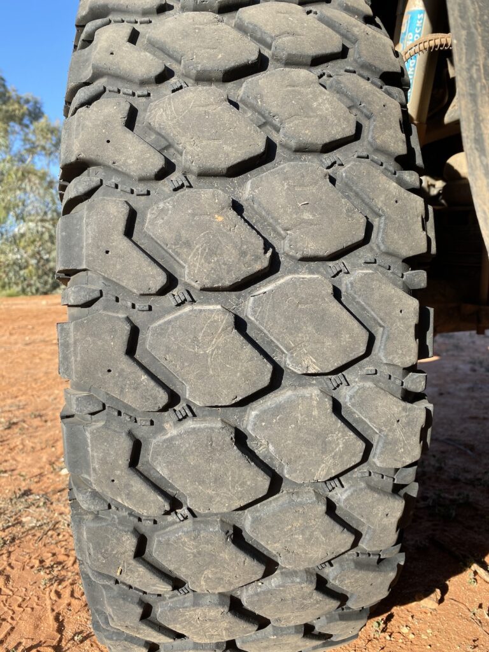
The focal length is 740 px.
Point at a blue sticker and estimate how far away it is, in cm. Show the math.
Location: (411, 37)
Edge pixels: (408, 99), (414, 9)
Size in pixels = sqrt((414 - 408)^2 + (99 - 9)^2) = 90 px
Actual size: about 8.9 cm
Distance from the camera = focal length * actual size / size in pixels = 740 * 8.9 / 90 = 73.2 cm
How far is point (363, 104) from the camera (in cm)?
59.0
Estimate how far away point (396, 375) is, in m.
0.58
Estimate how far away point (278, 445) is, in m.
0.56
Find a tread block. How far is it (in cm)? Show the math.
Location: (207, 239)
Edge pixels: (158, 204), (258, 272)
Size in pixels = sqrt((258 - 158)^2 + (272 - 204)^2) = 121 px
Actual size: about 8.9 cm
Distance from the camera = focal length * actual size / size in pixels = 740 * 8.9 / 121 = 54.4 cm
